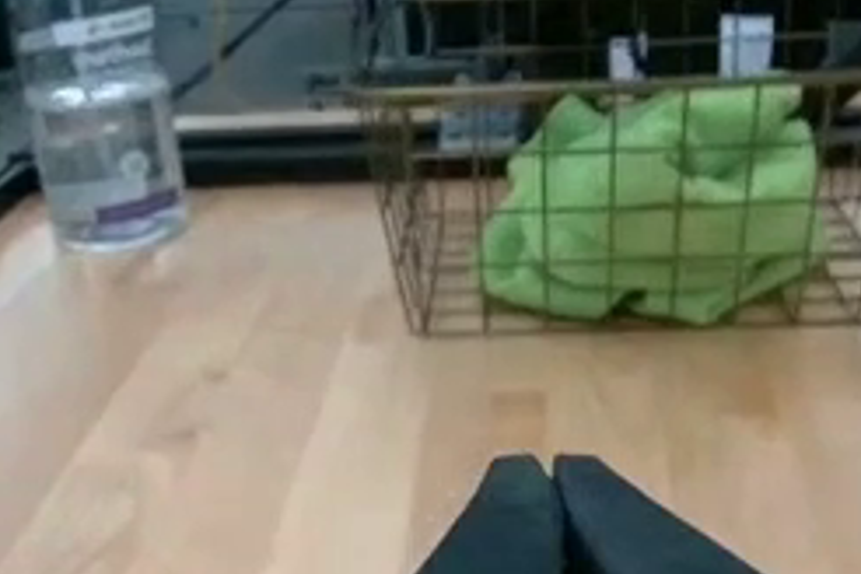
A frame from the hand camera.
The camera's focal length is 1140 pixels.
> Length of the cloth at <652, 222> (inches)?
Approximately 6.1 in.
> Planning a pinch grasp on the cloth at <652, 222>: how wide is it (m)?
About 0.101 m.
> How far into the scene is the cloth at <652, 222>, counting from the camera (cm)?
Roughly 50.6 cm from the viewpoint.
